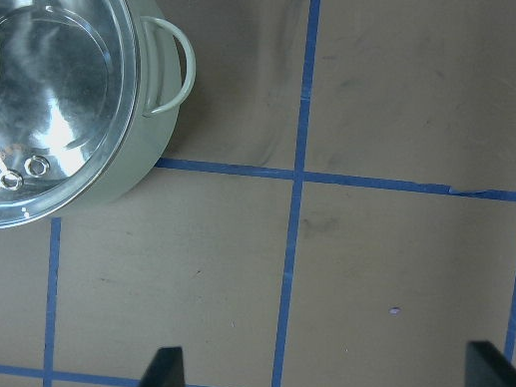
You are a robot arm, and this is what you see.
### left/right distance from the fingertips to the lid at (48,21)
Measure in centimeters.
Left by 22.0 centimeters.

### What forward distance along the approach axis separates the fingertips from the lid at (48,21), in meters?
About 0.257 meters.

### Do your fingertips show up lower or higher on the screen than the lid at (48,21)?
Lower.

